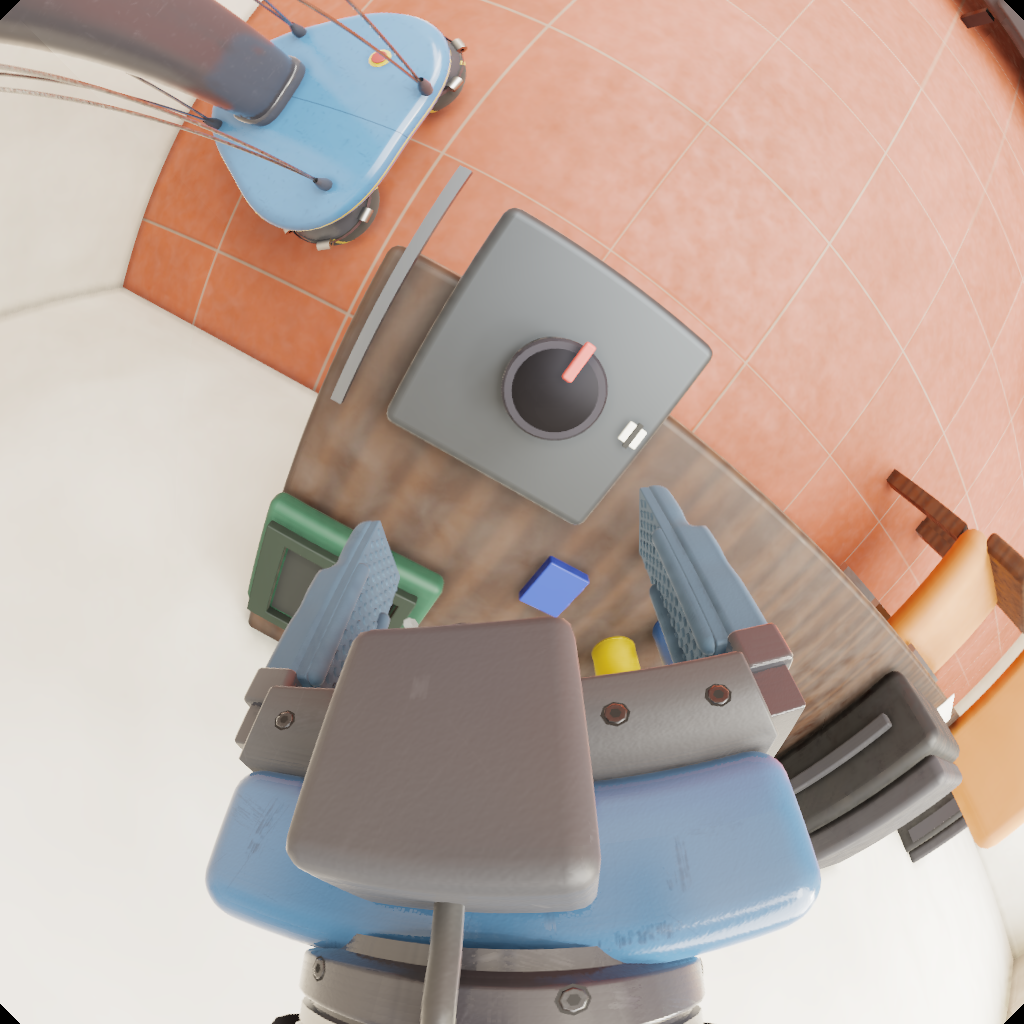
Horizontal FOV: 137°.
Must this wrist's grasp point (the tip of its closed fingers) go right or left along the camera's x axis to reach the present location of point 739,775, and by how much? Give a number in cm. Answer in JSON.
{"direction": "right", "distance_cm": 3.3}

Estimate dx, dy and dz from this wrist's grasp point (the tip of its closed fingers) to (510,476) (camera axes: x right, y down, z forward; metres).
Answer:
(-0.001, -0.039, 0.199)

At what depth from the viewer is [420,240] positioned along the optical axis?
258 mm

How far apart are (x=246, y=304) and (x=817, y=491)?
194.9 cm

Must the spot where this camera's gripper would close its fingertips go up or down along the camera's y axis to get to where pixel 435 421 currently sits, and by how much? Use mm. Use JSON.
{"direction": "up", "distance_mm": 81}

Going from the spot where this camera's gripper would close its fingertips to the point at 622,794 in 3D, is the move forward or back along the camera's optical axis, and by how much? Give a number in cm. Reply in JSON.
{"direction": "back", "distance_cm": 10.8}

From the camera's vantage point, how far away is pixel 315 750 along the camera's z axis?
0.132 feet

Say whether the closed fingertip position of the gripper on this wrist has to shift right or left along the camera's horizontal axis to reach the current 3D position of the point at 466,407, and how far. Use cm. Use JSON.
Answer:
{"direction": "left", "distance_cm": 3.6}

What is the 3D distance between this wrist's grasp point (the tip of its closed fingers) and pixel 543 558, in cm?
28.2

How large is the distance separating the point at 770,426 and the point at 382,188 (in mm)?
1301

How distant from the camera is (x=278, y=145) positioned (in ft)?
1.849

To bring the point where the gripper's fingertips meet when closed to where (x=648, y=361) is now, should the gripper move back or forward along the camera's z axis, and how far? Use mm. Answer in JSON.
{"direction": "forward", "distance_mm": 148}

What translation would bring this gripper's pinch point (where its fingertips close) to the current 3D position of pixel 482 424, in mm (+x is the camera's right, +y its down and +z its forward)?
(-23, -78, 177)

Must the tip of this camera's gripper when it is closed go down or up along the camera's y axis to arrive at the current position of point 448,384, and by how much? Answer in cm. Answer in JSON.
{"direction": "up", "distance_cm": 10.7}

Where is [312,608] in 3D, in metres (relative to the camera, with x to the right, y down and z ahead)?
(-0.058, 0.028, 0.112)

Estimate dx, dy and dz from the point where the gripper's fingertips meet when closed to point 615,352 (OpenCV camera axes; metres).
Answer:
(0.079, -0.130, 0.146)

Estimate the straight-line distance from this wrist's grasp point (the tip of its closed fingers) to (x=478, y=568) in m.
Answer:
0.291

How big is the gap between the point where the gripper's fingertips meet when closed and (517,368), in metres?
0.157

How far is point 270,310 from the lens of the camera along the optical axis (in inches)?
38.90

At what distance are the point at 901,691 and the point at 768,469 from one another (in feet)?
2.791
